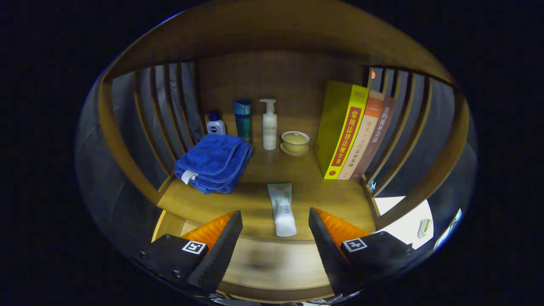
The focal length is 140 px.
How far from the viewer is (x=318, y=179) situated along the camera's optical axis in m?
0.355

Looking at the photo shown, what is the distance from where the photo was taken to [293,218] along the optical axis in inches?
9.75

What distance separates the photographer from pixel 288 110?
394 mm

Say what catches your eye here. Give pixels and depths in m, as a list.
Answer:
- back panel (276,80): 0.334 m

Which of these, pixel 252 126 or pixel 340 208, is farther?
pixel 252 126

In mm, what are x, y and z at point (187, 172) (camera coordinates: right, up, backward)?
(-209, -37, -282)

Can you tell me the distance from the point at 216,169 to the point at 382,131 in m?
0.382

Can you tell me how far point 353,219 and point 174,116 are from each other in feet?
1.753

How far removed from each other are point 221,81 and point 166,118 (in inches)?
8.09

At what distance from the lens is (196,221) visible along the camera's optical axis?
235 mm

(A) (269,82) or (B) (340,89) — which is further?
(A) (269,82)

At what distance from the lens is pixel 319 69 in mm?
296

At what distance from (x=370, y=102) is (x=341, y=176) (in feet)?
0.756

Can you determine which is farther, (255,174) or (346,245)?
(255,174)

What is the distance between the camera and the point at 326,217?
11.9 cm

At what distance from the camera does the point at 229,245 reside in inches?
3.44

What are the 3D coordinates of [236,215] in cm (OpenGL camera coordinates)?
(-4.1, -6.7, -12.9)

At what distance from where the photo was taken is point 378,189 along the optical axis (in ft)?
0.850
